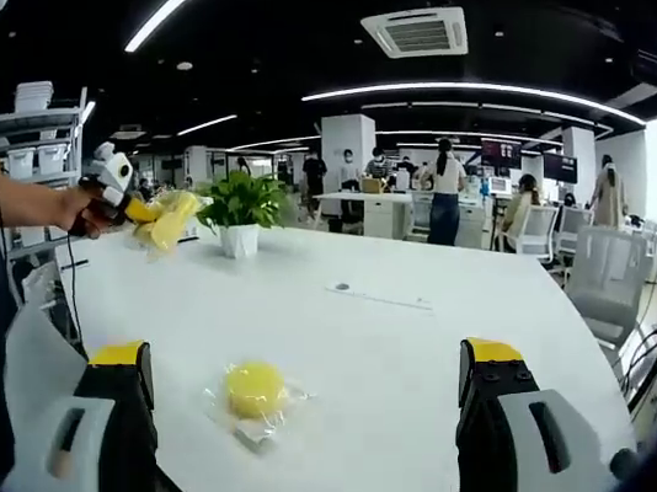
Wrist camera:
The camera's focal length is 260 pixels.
The potted plant at (240, 209) appears at a camera distance of 85 cm.
Compared with the round yellow silicone block at (254, 388), the spot at (384, 362) is farther from the lens by 11 cm.
Measured in 3D, the distance from the potted plant at (240, 209) to the round yellow silicone block at (254, 388) is 68 cm.
From the camera's viewpoint, the farther of the spot at (300, 424) and the spot at (273, 347) is the spot at (273, 347).
How much farther the spot at (334, 91) is than the spot at (382, 390) from the camera: 333 cm.
